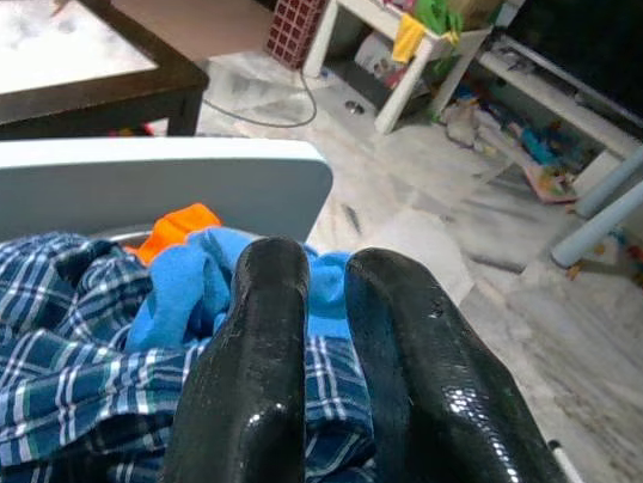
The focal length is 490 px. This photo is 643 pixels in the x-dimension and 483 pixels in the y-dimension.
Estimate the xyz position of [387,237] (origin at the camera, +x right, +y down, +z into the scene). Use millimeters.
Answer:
(195, -13, 1432)

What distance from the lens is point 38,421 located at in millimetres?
158

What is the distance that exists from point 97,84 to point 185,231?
56.3 cm

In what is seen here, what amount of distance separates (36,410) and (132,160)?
0.223m

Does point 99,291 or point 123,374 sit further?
point 99,291

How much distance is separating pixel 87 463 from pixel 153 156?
239 mm

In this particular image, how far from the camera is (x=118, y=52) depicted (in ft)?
2.720

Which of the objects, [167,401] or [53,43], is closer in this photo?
[167,401]

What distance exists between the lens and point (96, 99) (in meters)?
0.710

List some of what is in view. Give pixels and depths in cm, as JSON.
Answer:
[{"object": "light blue garment", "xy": [184, 291], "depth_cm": 21.0}]

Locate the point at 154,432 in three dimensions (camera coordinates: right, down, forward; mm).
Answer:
(-58, 66, 164)

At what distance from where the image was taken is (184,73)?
0.850 metres

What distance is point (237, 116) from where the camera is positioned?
1558mm

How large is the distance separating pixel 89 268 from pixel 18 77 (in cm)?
63.8

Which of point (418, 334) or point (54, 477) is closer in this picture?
point (418, 334)

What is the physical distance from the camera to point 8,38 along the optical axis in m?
0.746

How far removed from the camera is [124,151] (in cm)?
34.7

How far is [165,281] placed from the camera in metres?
0.211
